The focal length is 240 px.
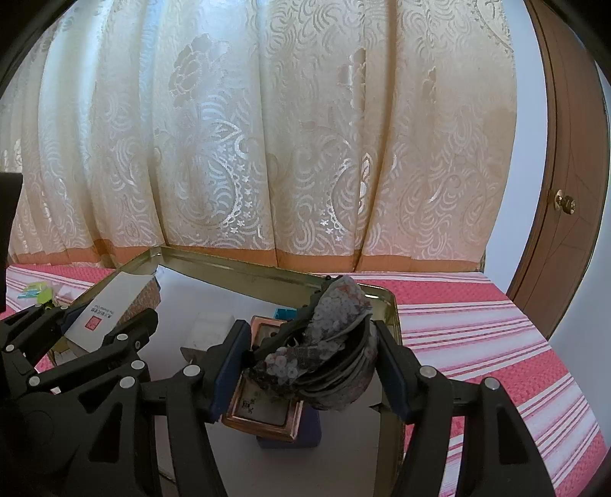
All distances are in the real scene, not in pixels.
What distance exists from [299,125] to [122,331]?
0.254m

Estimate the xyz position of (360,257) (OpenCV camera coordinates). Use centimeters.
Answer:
(7.3, -0.9, 32.1)

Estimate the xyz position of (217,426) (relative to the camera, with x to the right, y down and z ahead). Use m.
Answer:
(-0.063, 0.114, 0.126)

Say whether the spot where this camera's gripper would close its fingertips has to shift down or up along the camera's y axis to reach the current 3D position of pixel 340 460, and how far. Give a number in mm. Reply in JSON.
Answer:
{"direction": "down", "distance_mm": 91}

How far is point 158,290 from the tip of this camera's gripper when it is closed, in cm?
11.3

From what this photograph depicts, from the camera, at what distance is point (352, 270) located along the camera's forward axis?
0.334m

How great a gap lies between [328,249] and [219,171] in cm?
16.9

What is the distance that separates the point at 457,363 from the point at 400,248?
180 mm

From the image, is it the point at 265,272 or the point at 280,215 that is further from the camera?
the point at 280,215

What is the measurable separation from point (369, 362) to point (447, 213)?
0.952 ft

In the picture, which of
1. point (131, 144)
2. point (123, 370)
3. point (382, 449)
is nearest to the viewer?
point (123, 370)

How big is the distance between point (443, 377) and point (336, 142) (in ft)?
0.789

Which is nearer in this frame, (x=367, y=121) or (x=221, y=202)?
(x=367, y=121)

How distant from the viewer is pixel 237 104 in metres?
0.193

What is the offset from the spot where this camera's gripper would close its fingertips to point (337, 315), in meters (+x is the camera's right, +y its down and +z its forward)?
(0.012, -0.014, -0.029)

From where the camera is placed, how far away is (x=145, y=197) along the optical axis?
0.794 ft

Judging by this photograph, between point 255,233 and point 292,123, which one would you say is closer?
point 292,123

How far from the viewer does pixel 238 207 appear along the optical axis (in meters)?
0.263

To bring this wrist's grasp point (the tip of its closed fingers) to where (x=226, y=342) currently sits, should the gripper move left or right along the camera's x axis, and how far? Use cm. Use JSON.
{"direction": "left", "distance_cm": 3.5}

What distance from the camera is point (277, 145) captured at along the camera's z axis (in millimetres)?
247

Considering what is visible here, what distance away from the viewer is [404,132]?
214 millimetres

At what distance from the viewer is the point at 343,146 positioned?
0.233 metres

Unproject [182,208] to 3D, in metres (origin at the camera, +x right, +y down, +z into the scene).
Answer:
(-0.163, -0.071, 0.268)

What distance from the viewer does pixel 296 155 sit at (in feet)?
0.822

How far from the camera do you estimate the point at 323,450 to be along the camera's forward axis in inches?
4.62

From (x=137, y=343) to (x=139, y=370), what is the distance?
3.8cm

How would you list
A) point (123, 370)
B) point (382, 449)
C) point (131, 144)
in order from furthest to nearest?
point (131, 144) > point (382, 449) > point (123, 370)
